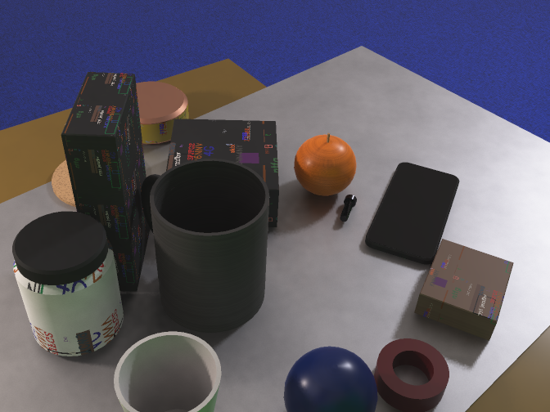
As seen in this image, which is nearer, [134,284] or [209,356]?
[209,356]

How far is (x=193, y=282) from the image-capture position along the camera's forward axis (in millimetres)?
512

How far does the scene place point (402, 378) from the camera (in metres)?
0.525

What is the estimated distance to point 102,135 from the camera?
1.548 ft

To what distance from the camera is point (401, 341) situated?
20.81 inches

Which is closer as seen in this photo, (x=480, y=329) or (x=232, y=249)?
(x=232, y=249)

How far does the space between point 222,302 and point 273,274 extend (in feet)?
0.286

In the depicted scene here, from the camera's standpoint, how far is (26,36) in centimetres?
249.7

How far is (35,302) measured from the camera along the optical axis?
0.483 metres

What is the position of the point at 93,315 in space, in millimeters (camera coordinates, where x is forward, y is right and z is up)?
(502, -136, -83)

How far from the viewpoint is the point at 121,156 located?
0.496 meters

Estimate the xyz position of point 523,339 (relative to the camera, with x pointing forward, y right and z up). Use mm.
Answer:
(559, 211, -114)

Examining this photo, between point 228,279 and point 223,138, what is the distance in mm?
206

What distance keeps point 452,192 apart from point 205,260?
1.023 ft

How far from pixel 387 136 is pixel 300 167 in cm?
16.2

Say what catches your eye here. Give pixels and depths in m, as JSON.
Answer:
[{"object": "phone", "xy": [413, 213], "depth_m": 0.662}, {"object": "box", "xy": [465, 288], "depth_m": 0.564}, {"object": "bolt", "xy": [348, 207], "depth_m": 0.662}, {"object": "jar", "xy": [68, 283], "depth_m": 0.473}]

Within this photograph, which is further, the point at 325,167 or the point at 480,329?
the point at 325,167

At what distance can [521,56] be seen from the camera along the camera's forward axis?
100.76 inches
